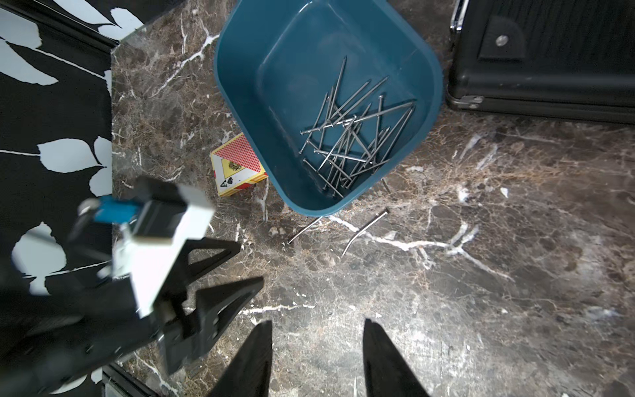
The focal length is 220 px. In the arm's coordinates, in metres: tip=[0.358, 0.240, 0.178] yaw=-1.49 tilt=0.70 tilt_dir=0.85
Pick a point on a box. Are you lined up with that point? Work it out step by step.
Box: pixel (239, 170)
Spot straight below the gripper: (393, 258)
Gap right in the picture ≈ -0.203 m
Gap up in the picture ≈ 0.099 m
Picture right, in the arm's axes = (cos(yaw), sin(yaw)) = (cos(-1.49), sin(-1.49)) = (0.081, -0.997)
Picture up, in the arm's axes = (-sin(yaw), cos(yaw)) = (0.997, 0.081)
Move = gap right × picture right + gap up × picture up = -0.203 × (0.081, -0.997) + 0.099 × (0.997, 0.081) = (0.082, 0.210) m
Target = tip + move = (0.358, 0.240) + (0.082, 0.210) = (0.440, 0.450) m
Length of the move = √(0.082² + 0.210²) = 0.225 m
Lined up (within 0.02 m)? 0.225 ≥ 0.02, so no
